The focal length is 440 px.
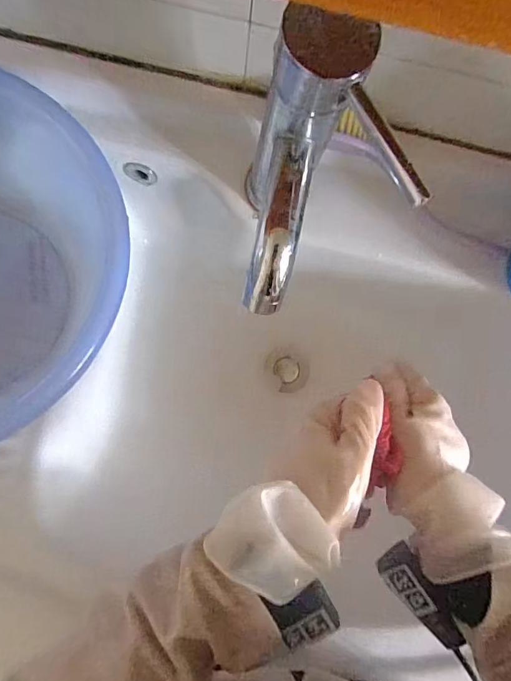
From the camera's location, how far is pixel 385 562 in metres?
0.316

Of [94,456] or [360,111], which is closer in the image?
[360,111]

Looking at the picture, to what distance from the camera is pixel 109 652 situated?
0.230m

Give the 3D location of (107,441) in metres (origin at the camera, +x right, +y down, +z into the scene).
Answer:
(-0.161, 0.110, 0.469)

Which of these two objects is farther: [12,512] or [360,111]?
[12,512]

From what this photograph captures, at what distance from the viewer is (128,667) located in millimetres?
223

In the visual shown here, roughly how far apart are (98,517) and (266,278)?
0.318 metres

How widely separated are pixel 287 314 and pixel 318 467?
0.312 meters

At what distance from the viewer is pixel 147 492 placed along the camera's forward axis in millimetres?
479

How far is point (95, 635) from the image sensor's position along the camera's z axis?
0.237 metres

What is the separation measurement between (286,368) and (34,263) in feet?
1.050

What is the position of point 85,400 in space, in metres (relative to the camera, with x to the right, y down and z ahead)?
(-0.181, 0.065, 0.463)

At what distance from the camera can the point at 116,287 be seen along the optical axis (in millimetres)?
333

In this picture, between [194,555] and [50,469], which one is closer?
[194,555]

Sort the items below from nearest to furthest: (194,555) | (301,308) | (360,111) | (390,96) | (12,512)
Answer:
1. (360,111)
2. (194,555)
3. (12,512)
4. (390,96)
5. (301,308)

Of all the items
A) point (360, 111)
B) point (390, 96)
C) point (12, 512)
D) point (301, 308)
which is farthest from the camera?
point (301, 308)

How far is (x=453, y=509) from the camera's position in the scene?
11.12 inches

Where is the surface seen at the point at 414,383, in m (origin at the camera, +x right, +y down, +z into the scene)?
(0.120, 0.033, 0.330)

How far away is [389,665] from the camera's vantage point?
0.376 m

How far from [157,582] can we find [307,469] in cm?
11.4

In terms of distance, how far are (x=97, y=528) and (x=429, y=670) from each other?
0.331 m

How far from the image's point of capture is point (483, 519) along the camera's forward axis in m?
0.272

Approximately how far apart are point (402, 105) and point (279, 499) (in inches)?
14.95
